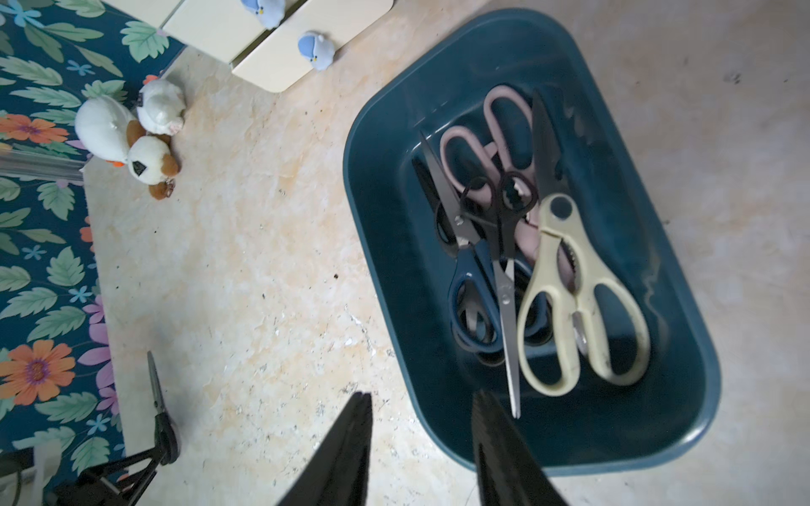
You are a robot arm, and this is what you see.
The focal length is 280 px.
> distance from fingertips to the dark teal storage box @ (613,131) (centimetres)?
roughly 15.1 centimetres
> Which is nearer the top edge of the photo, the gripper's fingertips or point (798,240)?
point (798,240)
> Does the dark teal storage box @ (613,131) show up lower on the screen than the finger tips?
no
